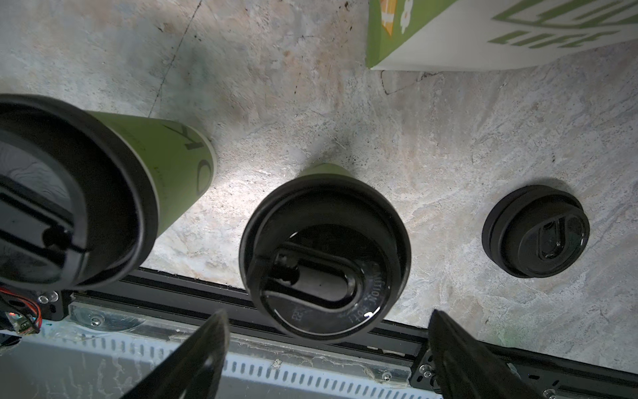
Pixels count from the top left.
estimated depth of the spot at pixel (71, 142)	9.0 centimeters
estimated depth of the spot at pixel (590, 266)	25.3 centimeters
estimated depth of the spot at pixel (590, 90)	19.7 centimeters
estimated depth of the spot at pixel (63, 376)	28.0 centimeters
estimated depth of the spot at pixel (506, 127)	20.5 centimeters
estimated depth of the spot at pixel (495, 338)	28.3 centimeters
